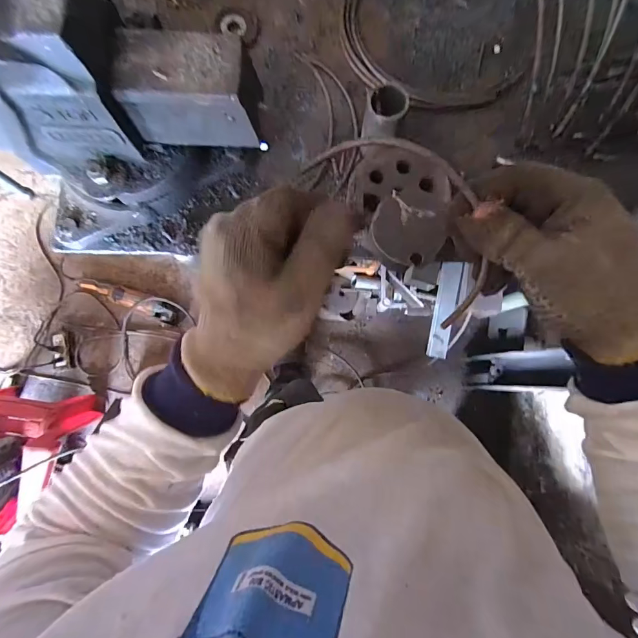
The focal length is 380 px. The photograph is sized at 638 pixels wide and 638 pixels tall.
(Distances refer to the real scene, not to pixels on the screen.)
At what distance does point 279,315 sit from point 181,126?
256 mm

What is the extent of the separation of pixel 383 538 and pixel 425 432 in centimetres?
10.5

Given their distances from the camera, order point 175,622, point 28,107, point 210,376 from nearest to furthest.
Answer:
point 175,622, point 210,376, point 28,107

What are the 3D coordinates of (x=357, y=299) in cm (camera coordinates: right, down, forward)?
(12.9, -6.6, 127.1)

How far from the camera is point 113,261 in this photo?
136.7cm

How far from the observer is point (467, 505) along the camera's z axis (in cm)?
25.8

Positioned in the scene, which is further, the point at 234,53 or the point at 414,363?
the point at 414,363

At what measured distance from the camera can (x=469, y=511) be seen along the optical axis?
0.252 m

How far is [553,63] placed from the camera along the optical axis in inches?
14.60

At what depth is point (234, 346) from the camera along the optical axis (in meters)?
0.229

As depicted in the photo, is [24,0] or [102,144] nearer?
[24,0]

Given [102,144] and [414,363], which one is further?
[414,363]

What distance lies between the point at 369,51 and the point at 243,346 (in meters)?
0.430

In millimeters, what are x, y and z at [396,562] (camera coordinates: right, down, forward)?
(41, 127, 197)

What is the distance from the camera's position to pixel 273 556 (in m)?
0.190

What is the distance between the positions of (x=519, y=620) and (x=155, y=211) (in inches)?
17.95

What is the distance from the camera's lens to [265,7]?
18.96 inches

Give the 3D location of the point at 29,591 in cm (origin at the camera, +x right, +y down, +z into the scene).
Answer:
(-15.5, 14.6, 20.2)

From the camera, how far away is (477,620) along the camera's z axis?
183mm

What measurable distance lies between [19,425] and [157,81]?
4.118ft

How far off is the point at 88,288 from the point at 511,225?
1415 millimetres

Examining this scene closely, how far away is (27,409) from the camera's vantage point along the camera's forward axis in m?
1.171

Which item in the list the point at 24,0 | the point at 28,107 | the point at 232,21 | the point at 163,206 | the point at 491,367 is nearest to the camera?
the point at 24,0
